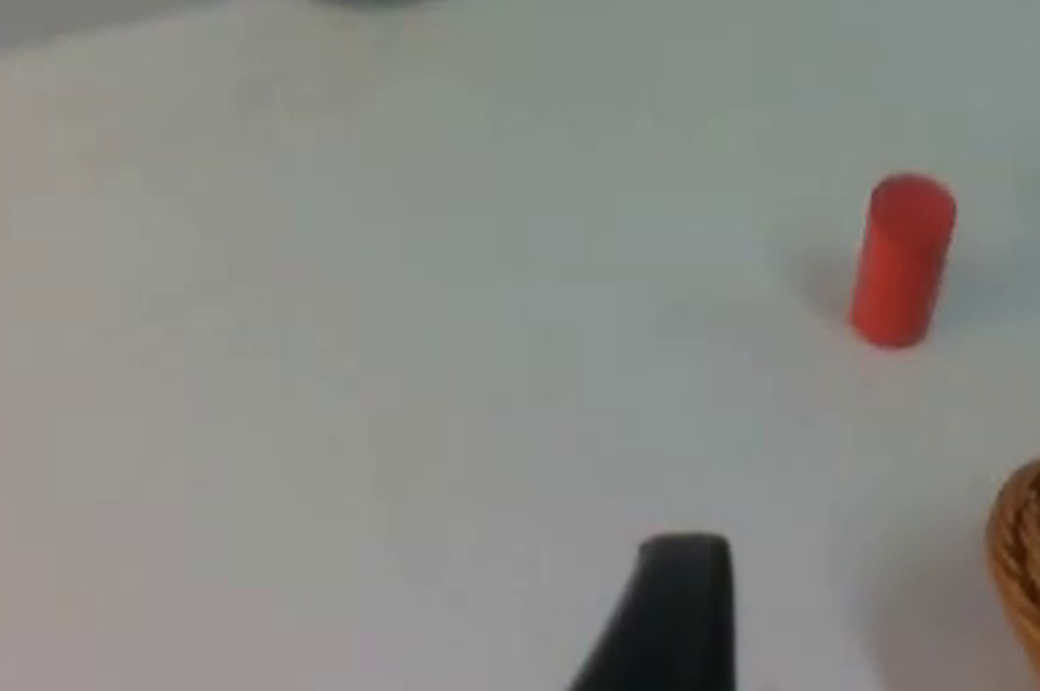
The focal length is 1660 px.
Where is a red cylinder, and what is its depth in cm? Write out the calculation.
Pixel: (910, 221)
Opposite edges: (860, 253), (943, 268)
Span in pixels = sqrt((943 - 860)**2 + (268 - 253)**2) = 84 px
Physical span ~ 2.9 cm
Depth = focal length * physical span / span in pixels = 1660 * 2.9 / 84 = 57.3 cm
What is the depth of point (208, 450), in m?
0.54
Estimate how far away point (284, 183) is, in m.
0.62
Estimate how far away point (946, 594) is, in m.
0.53
